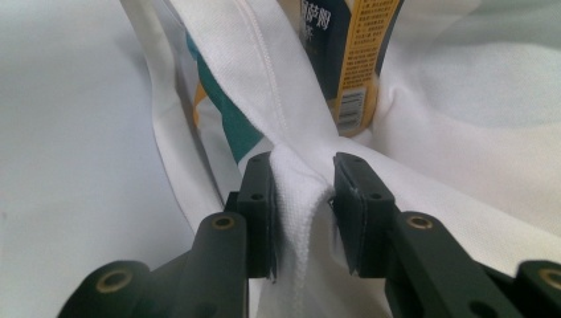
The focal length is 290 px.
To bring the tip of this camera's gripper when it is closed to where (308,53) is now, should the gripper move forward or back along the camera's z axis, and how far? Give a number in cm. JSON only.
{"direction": "forward", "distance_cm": 4.6}

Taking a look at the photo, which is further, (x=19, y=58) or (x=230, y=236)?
(x=19, y=58)

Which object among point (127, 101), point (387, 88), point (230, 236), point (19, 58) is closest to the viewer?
point (230, 236)

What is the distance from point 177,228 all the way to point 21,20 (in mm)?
311

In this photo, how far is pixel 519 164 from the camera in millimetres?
139

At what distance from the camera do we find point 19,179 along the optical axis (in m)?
0.184

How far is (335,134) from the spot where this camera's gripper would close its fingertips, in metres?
0.047

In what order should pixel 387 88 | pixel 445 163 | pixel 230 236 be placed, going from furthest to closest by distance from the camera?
pixel 387 88 → pixel 445 163 → pixel 230 236

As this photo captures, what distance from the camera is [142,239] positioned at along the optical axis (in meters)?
0.159

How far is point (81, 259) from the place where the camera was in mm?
154

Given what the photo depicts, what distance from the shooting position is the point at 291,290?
0.083 meters

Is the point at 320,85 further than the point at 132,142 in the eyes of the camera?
No

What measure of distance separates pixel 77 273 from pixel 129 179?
0.192 feet

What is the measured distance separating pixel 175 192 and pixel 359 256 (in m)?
0.132

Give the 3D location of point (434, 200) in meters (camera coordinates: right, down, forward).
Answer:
(0.069, 0.018, 0.126)

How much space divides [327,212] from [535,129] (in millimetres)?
137

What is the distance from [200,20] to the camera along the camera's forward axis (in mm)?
103

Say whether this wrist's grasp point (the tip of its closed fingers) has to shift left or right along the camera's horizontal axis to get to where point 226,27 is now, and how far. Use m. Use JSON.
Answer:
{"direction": "left", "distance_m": 0.028}

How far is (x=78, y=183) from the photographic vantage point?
0.182 metres

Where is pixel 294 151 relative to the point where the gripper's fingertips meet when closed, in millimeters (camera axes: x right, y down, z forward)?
(-4, -11, -8)

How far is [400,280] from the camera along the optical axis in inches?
2.63

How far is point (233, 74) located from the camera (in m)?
0.107

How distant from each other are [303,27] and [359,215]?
0.113 meters

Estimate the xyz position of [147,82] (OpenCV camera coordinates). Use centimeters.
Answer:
(-10.9, -6.4, 23.8)

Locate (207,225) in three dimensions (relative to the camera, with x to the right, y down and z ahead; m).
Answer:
(-0.017, 0.016, 0.069)

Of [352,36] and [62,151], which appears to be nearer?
[352,36]

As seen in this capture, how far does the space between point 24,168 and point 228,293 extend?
21.2 cm
